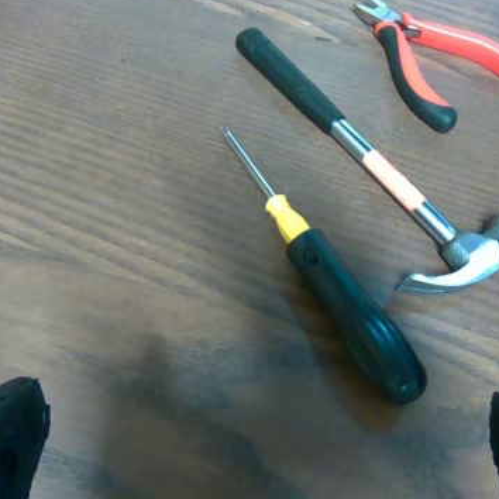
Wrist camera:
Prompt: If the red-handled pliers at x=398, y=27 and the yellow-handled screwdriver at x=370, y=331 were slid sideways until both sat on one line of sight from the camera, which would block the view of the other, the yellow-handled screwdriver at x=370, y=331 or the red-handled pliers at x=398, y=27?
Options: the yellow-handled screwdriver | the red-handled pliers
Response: the yellow-handled screwdriver

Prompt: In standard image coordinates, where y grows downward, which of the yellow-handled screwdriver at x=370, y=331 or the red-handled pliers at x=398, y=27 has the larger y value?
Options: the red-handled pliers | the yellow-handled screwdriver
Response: the yellow-handled screwdriver

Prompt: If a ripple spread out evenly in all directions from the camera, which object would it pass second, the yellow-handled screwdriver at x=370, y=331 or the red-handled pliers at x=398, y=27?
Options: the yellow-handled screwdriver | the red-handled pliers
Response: the red-handled pliers

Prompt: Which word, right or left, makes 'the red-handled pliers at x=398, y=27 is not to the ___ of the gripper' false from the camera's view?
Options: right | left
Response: right

